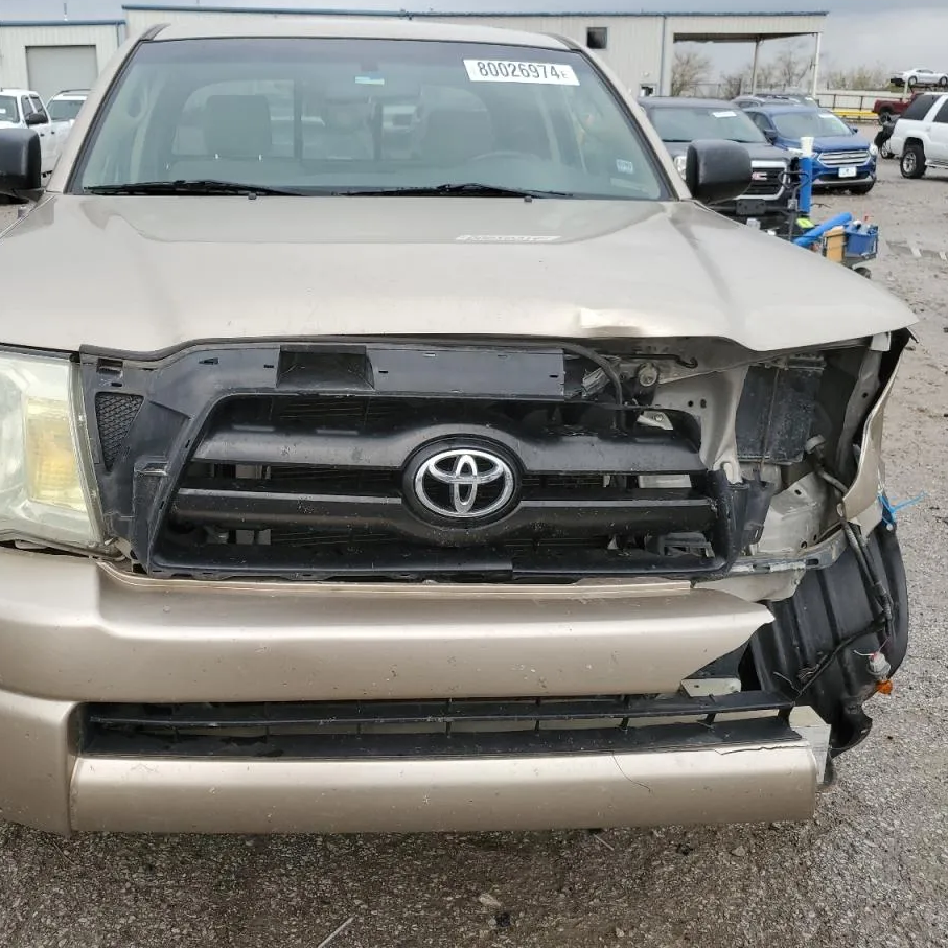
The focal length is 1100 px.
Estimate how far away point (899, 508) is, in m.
2.371
